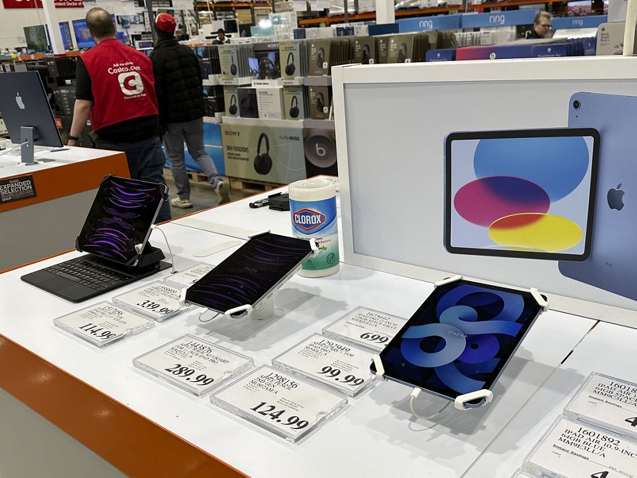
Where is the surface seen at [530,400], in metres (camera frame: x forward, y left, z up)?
(0.80, -0.31, -0.23)

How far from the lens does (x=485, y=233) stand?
3.45ft

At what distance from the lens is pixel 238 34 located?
21.8ft

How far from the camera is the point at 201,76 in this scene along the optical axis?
15.2 feet

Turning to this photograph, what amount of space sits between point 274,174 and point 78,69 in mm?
1876

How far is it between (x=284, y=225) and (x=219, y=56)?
3709 mm

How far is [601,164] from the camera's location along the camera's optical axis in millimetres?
914

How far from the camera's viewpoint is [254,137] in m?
4.95

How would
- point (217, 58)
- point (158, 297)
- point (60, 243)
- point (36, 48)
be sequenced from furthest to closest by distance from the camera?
point (36, 48), point (217, 58), point (60, 243), point (158, 297)

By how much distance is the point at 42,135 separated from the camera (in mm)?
2960

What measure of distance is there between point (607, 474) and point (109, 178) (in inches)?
50.1

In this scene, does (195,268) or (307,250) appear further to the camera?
(195,268)

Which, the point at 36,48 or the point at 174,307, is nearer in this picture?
the point at 174,307

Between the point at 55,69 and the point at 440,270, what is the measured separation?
6.13 meters

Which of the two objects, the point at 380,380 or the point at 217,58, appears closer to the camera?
the point at 380,380

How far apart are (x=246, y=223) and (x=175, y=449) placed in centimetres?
96

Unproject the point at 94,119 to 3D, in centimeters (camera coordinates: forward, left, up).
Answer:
(363, 141, 76)

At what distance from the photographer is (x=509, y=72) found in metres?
0.98

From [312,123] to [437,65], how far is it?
10.9ft

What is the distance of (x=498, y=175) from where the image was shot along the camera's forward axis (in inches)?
39.4

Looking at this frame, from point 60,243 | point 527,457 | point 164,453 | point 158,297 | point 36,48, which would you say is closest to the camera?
point 527,457

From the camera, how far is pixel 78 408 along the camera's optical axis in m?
0.99

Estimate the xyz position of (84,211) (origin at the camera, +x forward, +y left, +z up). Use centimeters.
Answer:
(295, 120, 14)
